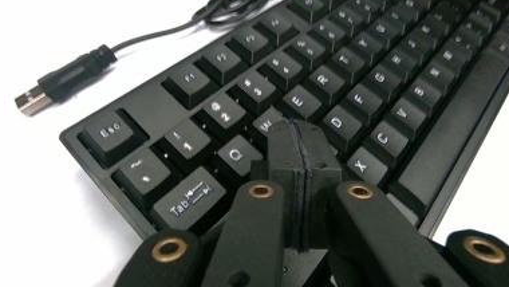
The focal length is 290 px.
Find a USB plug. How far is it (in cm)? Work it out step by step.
Position in the image: (66, 81)
Endpoints: (59, 69), (72, 92)
Span in the image = √((72 − 59)² + (92 − 69)²) = 26 px
Physical span ≈ 1.2 cm
Depth = focal length × physical span / span in the image = 290 × 1.2 / 26 = 13.4 cm
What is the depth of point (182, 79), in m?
0.12
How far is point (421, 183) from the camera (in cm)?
11.8
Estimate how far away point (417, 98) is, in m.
0.14
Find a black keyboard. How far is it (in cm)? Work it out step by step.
Position in the image: (382, 56)
Endpoints: (111, 103), (502, 99)
Span in the image = √((502 − 111)² + (103 − 99)²) = 391 px
Physical span ≈ 19.5 cm
Depth = focal length × physical span / span in the image = 290 × 19.5 / 391 = 14.5 cm
